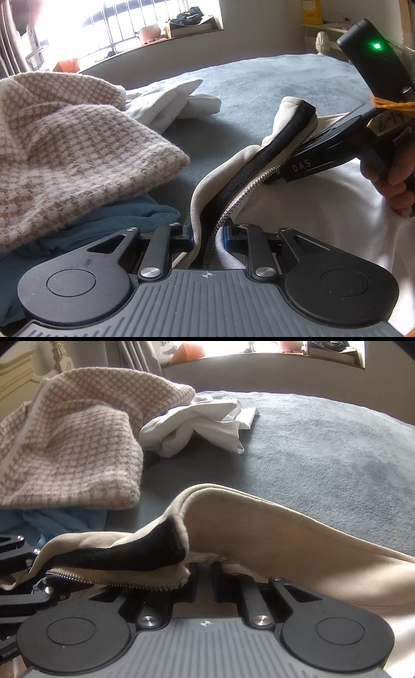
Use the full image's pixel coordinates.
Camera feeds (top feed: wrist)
(1) The spot at pixel (92, 32): more than 60 cm from the lens or not?
Solution: yes
(2) The sweater near (77, 155): more than 23 cm from the lens or not?
Solution: no
(3) The spot at pixel (291, 146): more than 8.1 cm from the lens or not?
Solution: yes
